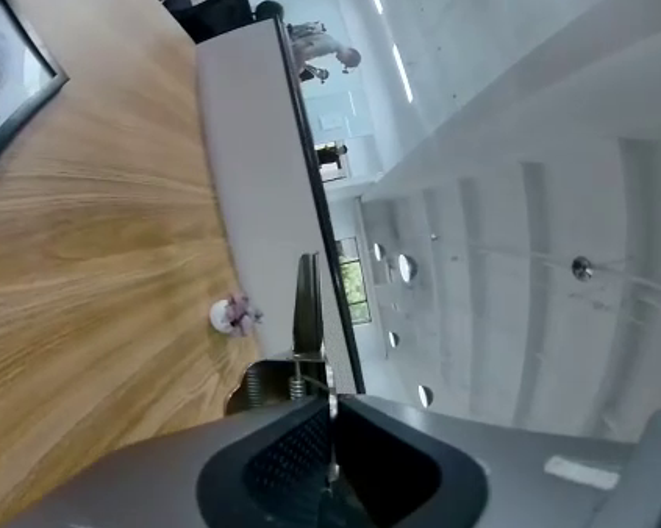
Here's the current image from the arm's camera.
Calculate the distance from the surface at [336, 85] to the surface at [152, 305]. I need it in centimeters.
592.5 centimeters
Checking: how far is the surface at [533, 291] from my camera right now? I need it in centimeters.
275.8 centimeters
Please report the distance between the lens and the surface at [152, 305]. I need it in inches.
11.1 inches
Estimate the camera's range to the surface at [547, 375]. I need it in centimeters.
252.9 centimeters
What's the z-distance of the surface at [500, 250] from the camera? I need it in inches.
132.1 inches
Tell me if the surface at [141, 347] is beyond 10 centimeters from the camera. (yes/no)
yes
